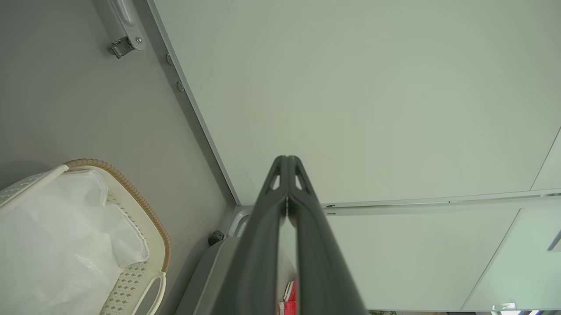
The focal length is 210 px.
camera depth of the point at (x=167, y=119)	71.8 cm
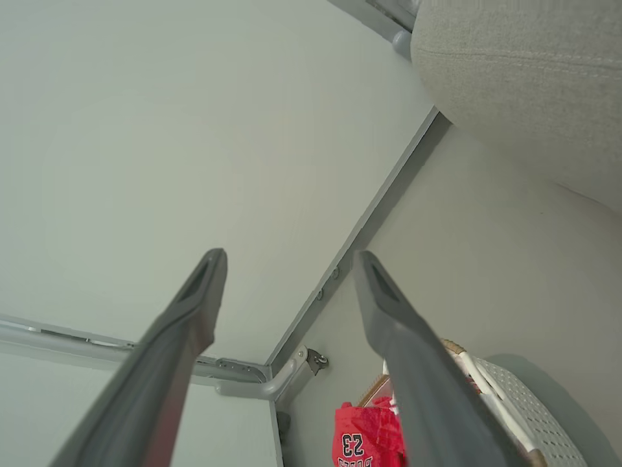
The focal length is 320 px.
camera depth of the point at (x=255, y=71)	64.3 cm
